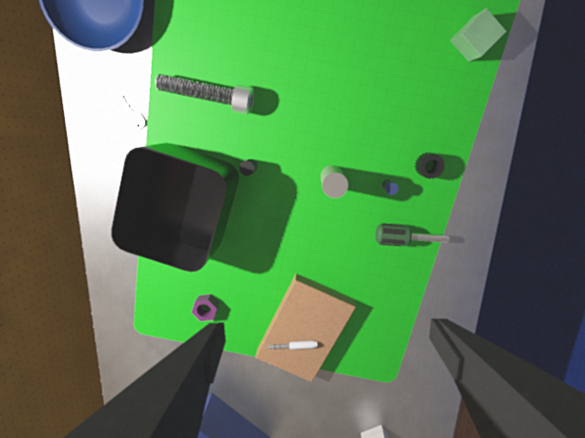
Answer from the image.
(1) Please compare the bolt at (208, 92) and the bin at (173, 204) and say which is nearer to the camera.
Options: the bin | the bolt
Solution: the bolt
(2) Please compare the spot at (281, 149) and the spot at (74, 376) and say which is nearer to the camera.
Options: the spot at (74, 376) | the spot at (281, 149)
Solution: the spot at (281, 149)
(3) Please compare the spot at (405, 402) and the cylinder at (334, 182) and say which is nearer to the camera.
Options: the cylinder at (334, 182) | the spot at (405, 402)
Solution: the cylinder at (334, 182)
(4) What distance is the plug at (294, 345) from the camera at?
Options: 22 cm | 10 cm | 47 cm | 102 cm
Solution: 47 cm
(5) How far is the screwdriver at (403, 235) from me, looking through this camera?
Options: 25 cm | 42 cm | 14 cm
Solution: 42 cm
